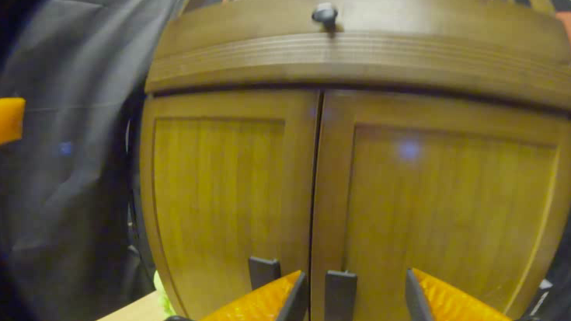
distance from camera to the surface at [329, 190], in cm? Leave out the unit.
23
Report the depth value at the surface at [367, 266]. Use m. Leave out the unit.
0.23
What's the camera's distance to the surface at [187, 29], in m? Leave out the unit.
0.28
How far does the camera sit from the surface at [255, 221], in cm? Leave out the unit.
28
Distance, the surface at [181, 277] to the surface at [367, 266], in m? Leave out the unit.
0.33
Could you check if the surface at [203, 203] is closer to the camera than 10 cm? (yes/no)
no
